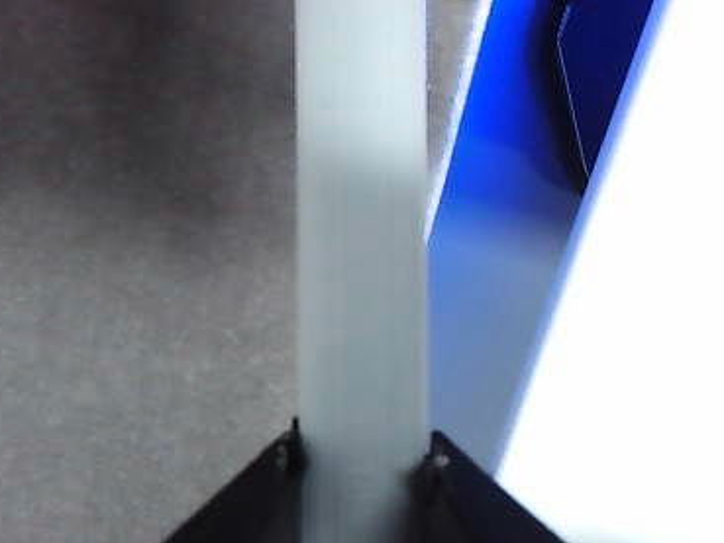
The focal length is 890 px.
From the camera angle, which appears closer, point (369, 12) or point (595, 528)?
point (369, 12)

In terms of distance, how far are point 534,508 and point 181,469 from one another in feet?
0.334

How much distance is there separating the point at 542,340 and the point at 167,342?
0.339 ft

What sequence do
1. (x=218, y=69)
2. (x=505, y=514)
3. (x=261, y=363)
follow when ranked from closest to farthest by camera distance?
1. (x=505, y=514)
2. (x=218, y=69)
3. (x=261, y=363)

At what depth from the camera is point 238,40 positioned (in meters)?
0.223

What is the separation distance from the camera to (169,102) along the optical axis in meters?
0.230

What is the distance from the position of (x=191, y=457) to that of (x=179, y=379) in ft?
0.081

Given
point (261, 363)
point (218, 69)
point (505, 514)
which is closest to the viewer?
point (505, 514)

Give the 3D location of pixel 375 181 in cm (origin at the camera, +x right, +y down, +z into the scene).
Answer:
(0.2, -1.2, 11.5)

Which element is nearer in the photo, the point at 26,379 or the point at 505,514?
the point at 505,514

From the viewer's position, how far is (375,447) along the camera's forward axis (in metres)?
0.117

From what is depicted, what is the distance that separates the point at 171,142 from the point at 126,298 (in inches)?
1.85

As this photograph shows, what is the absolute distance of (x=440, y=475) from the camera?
11.4 centimetres

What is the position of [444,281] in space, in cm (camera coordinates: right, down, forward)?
(2.2, 0.3, 23.8)

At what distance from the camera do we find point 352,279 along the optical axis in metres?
0.116

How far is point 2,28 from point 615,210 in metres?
0.162

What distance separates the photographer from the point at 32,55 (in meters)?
0.233

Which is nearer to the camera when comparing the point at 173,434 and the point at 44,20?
the point at 44,20

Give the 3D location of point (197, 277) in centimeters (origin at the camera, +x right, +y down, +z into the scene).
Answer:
(-4.5, 0.2, 24.3)

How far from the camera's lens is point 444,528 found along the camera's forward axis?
0.361 ft

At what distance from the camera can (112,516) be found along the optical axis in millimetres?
269

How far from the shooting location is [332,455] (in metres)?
0.118

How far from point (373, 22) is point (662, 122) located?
0.387 feet
